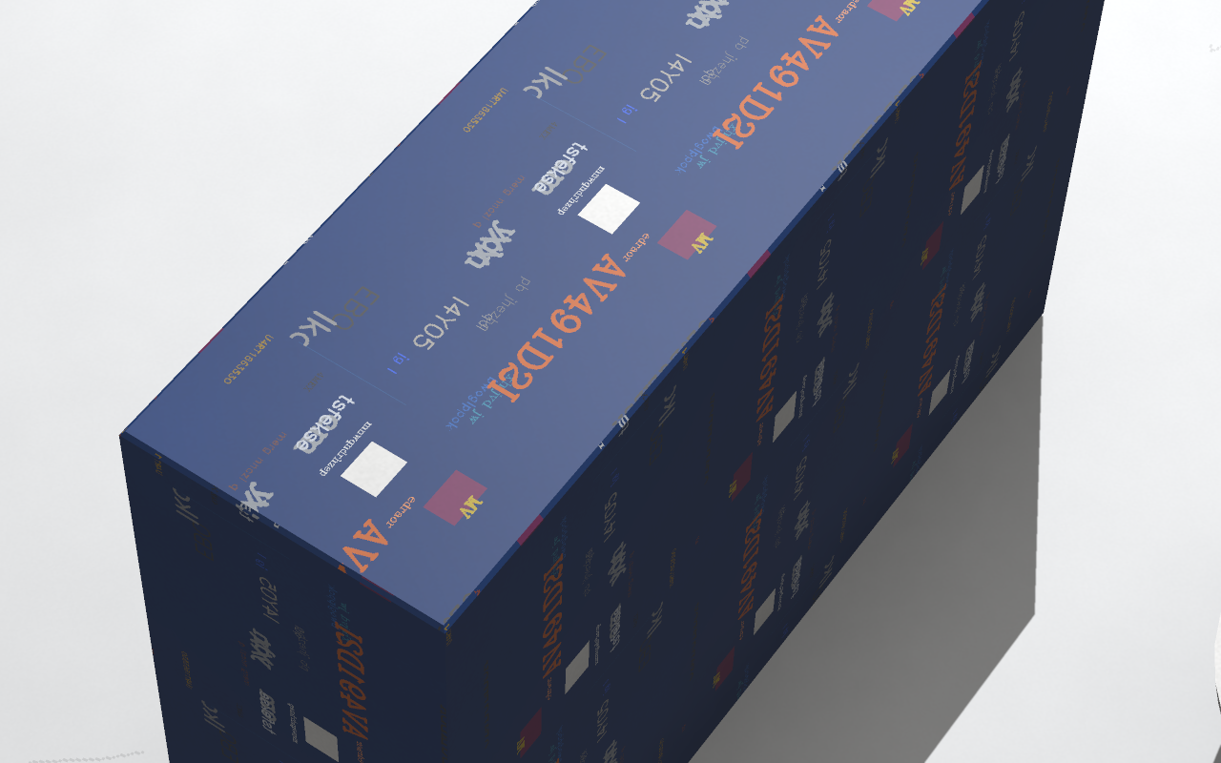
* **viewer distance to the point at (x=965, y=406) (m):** 0.788
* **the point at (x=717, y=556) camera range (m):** 0.682
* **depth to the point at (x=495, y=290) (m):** 0.613
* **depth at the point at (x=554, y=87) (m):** 0.641
